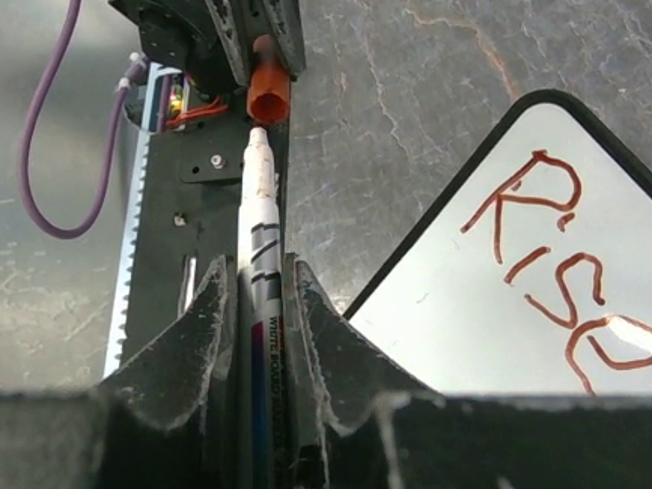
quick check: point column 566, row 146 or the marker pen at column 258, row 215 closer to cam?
the marker pen at column 258, row 215
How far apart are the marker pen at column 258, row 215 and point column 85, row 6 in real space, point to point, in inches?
roughly 21.4 inches
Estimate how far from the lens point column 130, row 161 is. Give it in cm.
roughly 52.4 centimetres
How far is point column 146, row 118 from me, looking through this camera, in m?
roughly 0.534 metres
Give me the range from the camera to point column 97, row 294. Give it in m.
roughly 0.491 metres
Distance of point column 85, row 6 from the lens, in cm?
roughly 60.2 centimetres
